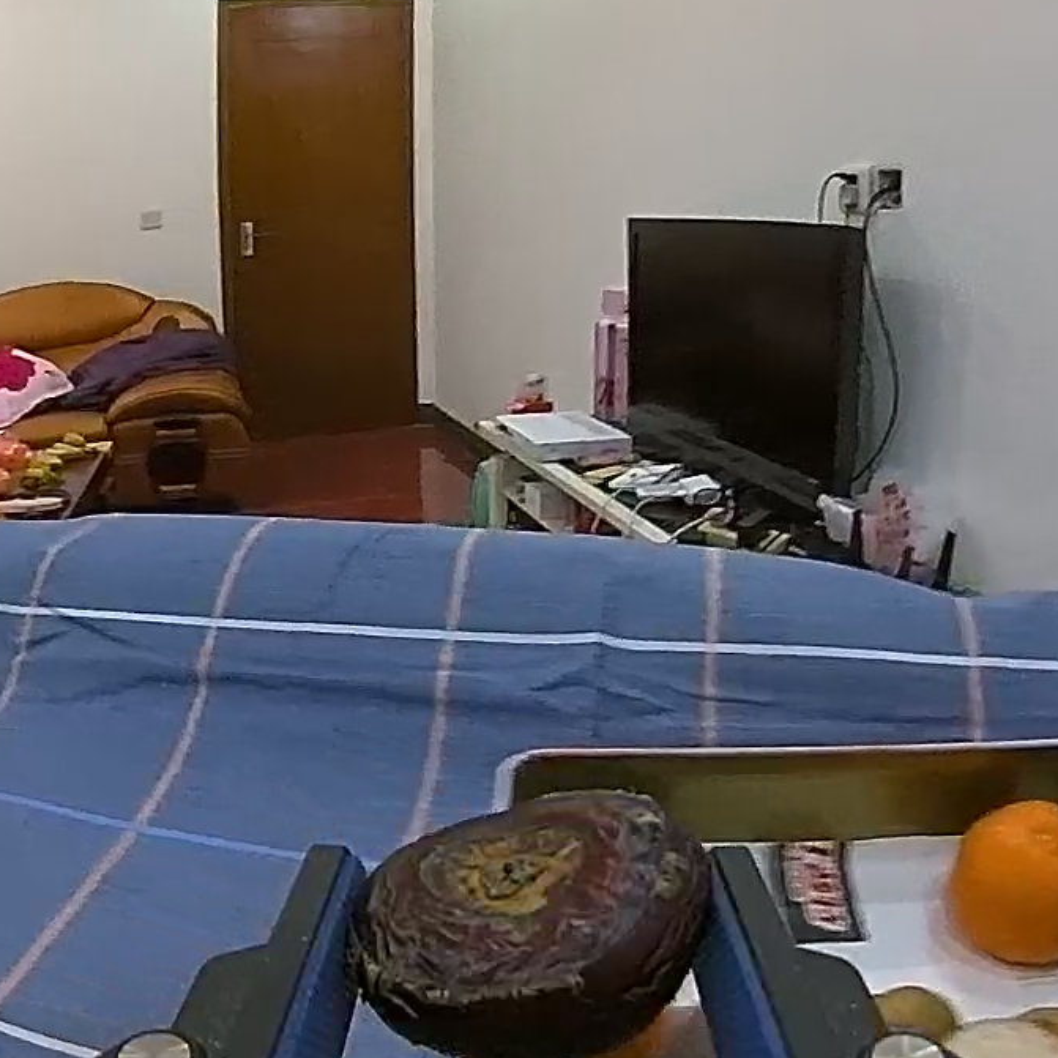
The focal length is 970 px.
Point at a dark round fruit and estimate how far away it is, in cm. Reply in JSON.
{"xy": [513, 942], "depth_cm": 9.6}
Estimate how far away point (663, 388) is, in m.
2.016
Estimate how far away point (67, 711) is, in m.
0.343
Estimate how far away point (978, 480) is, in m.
1.392
